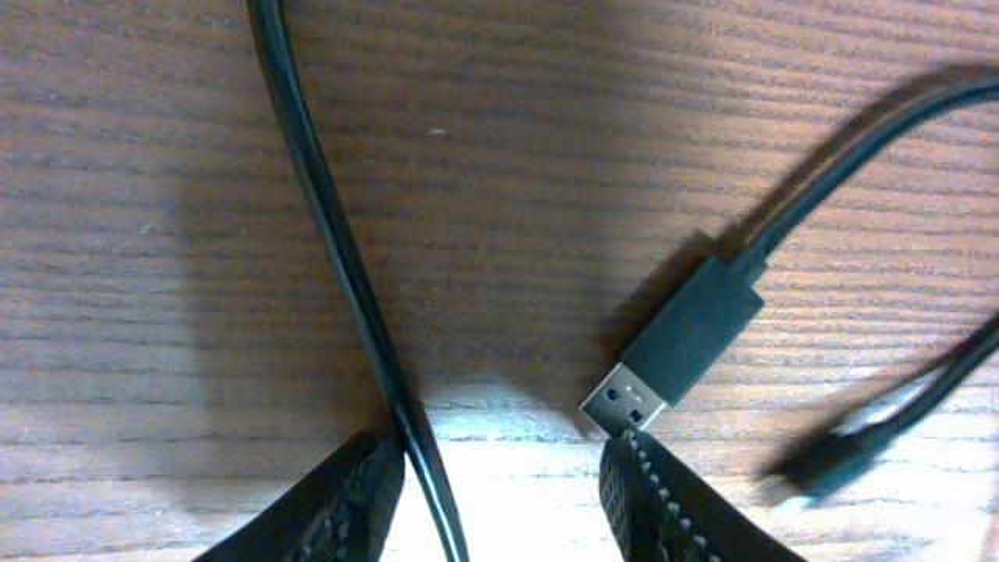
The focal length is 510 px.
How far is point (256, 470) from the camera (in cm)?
9.4
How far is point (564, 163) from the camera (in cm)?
9.3
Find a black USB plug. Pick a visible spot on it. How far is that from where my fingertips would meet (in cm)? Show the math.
Where the fingertips would meet: pixel (498, 461), depth ≈ 9.5 cm
Black USB plug: pixel (703, 317), depth ≈ 10.0 cm
Ahead = object depth - fingertip depth = 10.0 - 9.5 = 0.5 cm
Right of the fingertips ≈ 4.0 cm
Down from the fingertips ≈ -2.7 cm
Distance = √(ahead² + right² + down²) = √(0.5² + 4.0² + (-2.7)²) = 4.9 cm
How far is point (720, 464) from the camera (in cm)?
11.7
